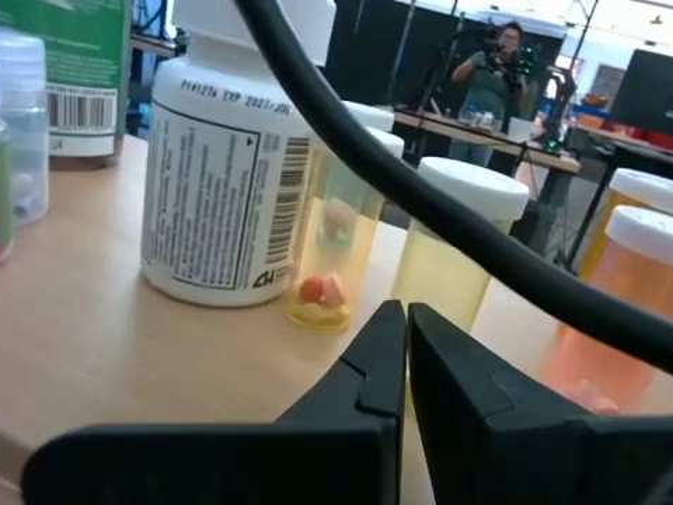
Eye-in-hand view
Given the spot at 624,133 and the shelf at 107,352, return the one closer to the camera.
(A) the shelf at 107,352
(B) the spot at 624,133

(A) the shelf at 107,352

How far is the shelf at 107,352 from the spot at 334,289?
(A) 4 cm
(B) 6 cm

(B) 6 cm

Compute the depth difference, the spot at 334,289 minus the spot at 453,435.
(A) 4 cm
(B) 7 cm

(B) 7 cm

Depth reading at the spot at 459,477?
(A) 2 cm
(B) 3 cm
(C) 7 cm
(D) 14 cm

(C) 7 cm

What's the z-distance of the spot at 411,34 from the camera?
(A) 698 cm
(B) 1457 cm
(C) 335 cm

(C) 335 cm

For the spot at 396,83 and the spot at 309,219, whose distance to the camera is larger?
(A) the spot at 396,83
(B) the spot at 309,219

(A) the spot at 396,83

